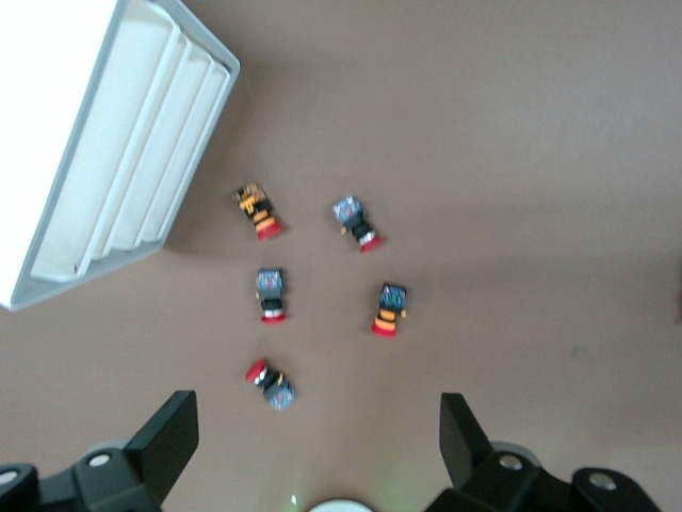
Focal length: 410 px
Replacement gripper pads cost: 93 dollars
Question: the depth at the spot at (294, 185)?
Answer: 58.6 cm

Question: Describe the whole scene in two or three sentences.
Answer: Five small, colourful objects with red ends lie scattered on a plain greyish-brown surface. A white container with ridged sides sits at the upper left, partly out of view. Two black gripper fingers reach in from the bottom corners.

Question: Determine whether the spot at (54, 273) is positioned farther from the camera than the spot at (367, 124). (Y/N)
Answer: N

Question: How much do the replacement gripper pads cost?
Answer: 93 dollars

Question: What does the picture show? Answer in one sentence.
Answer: A gripper's view of five small red-ended objects on a plain surface beside a white ridged container.

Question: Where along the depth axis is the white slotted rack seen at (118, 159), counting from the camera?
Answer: 39.4 cm

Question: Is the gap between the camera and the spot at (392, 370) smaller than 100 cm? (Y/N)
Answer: Y

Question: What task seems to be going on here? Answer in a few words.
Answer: Possibly picking up small objects

